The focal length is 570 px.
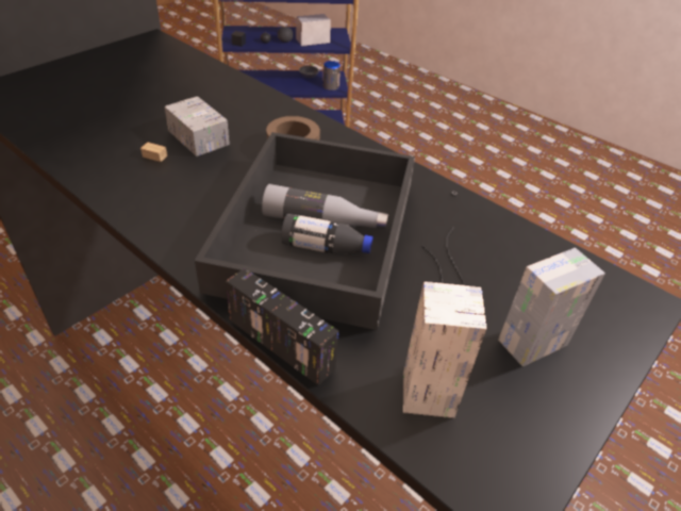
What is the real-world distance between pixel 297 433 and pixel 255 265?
37.49 inches

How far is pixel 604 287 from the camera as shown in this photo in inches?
40.03

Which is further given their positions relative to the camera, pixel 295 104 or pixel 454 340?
pixel 295 104

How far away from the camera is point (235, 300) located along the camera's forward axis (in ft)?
2.840

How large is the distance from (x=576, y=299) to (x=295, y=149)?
0.638 m

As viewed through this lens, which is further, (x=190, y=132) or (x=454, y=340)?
(x=190, y=132)

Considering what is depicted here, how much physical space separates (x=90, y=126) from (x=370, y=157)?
2.140 feet

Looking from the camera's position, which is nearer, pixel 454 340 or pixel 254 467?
pixel 454 340

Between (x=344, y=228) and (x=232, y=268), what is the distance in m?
0.217

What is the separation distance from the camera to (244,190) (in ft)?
3.439

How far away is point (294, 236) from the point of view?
1.010 metres

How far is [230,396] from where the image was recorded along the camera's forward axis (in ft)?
6.150

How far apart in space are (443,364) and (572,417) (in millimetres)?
240

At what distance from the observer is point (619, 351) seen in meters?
0.913

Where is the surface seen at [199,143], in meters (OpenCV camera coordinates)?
(-0.301, -0.240, 1.228)

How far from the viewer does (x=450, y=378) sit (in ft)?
2.452

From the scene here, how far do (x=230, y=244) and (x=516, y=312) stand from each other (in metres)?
0.502

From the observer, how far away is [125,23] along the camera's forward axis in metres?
1.634

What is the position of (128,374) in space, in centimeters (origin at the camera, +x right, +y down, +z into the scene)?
(-70.7, 39.5, 191.5)

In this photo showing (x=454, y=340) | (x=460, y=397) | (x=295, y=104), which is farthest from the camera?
(x=295, y=104)

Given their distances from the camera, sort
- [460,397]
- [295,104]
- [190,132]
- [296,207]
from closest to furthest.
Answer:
[460,397] → [296,207] → [190,132] → [295,104]

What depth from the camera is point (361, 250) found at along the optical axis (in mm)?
1018

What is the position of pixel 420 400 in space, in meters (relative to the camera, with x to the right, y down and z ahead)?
(0.110, 0.199, 0.788)
